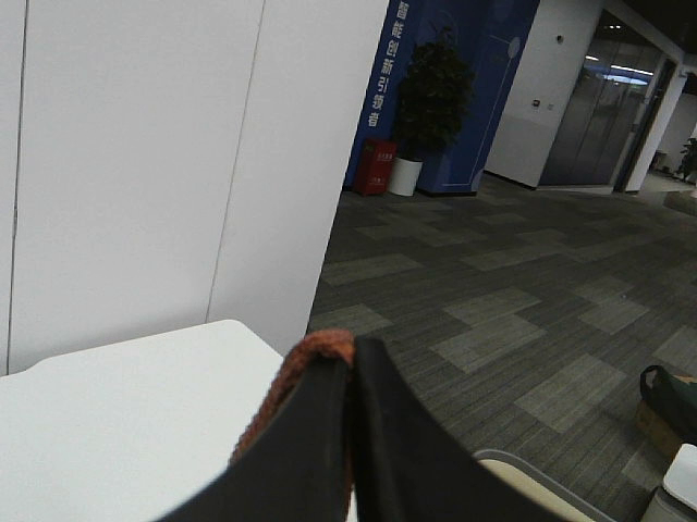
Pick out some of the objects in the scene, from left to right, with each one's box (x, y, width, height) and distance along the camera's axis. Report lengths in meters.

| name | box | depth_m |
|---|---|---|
| green potted plant | [388, 27, 86, 169] | 5.547 |
| white plant pot | [388, 157, 35, 40] | 5.890 |
| black bag | [640, 365, 57, 79] | 2.452 |
| green potted plant | [676, 138, 21, 44] | 7.975 |

